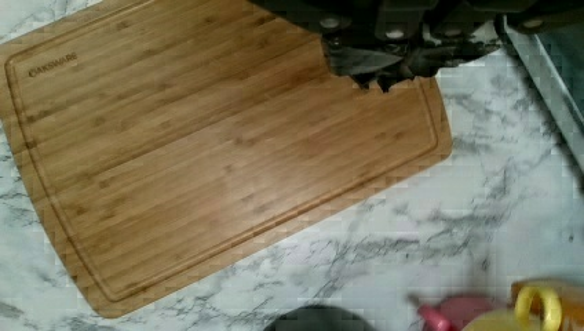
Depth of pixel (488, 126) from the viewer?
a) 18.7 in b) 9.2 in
a
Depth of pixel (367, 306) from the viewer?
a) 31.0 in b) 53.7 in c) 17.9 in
c
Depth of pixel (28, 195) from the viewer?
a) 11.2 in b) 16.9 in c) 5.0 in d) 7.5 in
b
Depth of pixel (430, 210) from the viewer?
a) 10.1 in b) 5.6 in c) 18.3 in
c
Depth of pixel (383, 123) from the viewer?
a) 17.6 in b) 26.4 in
a
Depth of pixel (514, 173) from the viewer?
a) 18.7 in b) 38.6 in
a
